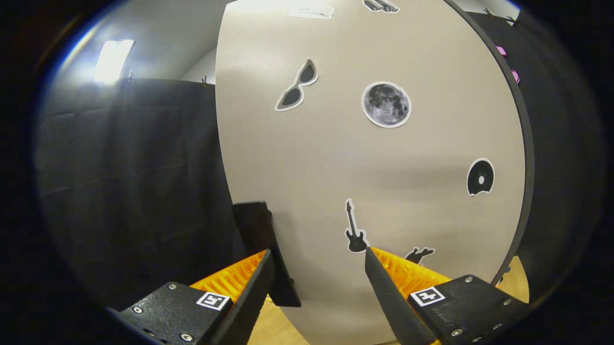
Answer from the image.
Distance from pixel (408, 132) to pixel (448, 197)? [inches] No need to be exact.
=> 3 inches
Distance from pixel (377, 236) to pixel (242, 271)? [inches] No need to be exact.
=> 4 inches
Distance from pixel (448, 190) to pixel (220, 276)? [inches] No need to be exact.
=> 7 inches
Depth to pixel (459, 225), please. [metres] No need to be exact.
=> 0.12 metres
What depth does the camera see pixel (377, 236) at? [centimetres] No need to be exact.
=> 15 centimetres
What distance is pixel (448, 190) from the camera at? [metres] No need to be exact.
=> 0.12 metres
